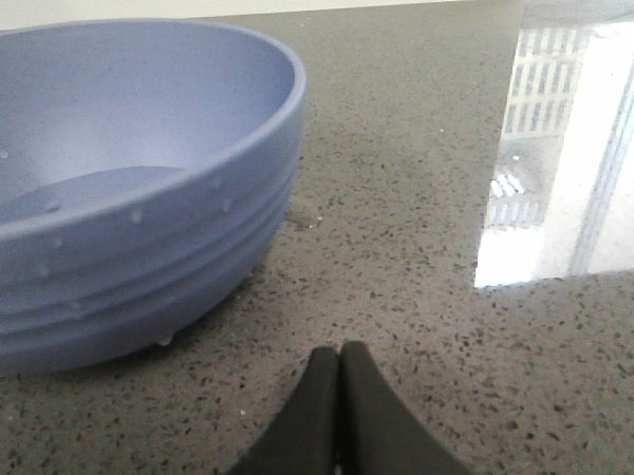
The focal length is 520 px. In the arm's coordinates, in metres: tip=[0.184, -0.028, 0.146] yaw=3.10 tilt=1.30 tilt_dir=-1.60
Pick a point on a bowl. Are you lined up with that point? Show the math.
Bowl: pixel (151, 131)
Spot straight below the gripper: (351, 458)
Error right in the image ≈ -0.080 m
Error up in the image ≈ 0.135 m
Image right, in the arm's axes = (cos(yaw), sin(yaw)) = (cos(3.10), sin(3.10)) = (-0.999, 0.042)
Image up, in the arm's axes = (-sin(yaw), cos(yaw)) = (-0.042, -0.999)
Move = error right × image right + error up × image up = -0.080 × (-0.999, 0.042) + 0.135 × (-0.042, -0.999) = (0.074, -0.138) m
Goal = tip + move = (0.184, -0.028) + (0.074, -0.138) = (0.258, -0.166) m
Distance to move = √(0.074² + (-0.138)²) = 0.157 m
Lined up (within 0.02 m)? 0.157 ≥ 0.02, so no
